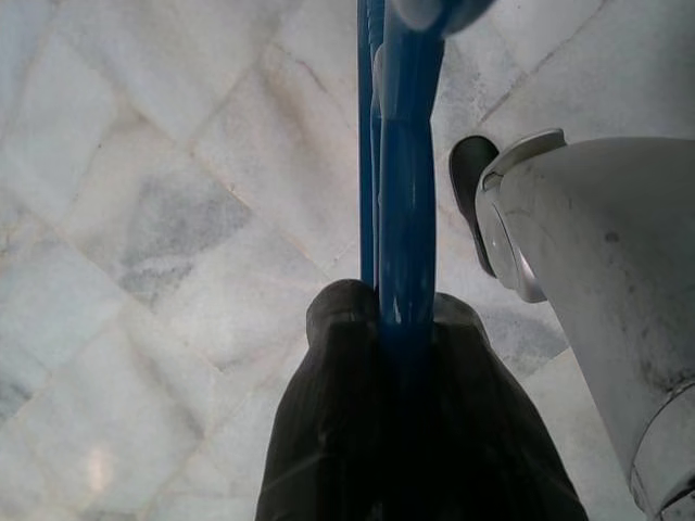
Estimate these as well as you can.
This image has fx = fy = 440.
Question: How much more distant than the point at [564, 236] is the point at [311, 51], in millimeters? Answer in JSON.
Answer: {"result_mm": 425}

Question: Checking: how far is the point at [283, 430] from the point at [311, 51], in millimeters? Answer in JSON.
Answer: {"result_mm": 608}

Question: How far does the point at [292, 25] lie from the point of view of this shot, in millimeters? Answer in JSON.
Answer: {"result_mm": 586}

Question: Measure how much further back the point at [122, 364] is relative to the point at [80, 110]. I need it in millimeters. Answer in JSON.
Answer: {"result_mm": 105}

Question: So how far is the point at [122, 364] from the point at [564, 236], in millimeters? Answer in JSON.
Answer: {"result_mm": 791}

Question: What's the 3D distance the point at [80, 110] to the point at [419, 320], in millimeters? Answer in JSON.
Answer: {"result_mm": 761}

